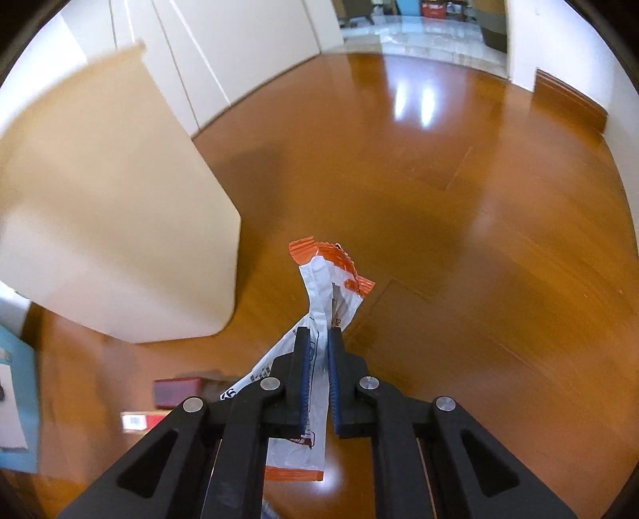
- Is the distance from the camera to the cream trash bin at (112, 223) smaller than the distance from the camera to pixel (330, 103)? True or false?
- True.
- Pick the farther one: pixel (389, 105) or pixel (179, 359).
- Pixel (389, 105).
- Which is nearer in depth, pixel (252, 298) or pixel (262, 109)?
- Pixel (252, 298).
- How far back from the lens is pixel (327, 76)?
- 52.3 centimetres.
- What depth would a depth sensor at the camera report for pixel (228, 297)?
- 24.5 centimetres.
